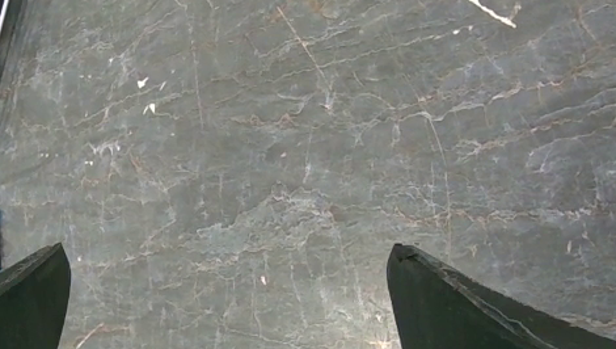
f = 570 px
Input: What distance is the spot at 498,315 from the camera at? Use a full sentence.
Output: The depth of the spot at 498,315 is 9.8 cm.
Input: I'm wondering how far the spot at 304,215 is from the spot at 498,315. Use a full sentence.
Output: The Euclidean distance from the spot at 498,315 to the spot at 304,215 measures 22.9 cm.
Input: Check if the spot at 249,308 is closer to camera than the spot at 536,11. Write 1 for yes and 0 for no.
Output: 0
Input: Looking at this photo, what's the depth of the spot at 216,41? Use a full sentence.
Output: The spot at 216,41 lies at roughly 38.5 cm from the camera.
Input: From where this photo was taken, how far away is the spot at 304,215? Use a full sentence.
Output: From where the picture was taken, the spot at 304,215 is about 32.5 cm away.
